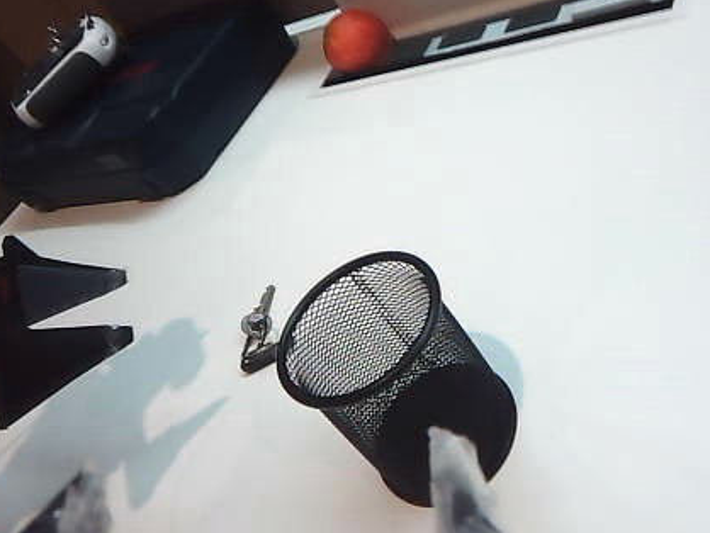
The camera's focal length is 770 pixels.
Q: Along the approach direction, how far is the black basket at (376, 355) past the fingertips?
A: about 9.6 inches
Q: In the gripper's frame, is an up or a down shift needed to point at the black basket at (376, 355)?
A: down
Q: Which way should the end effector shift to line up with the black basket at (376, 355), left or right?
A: right
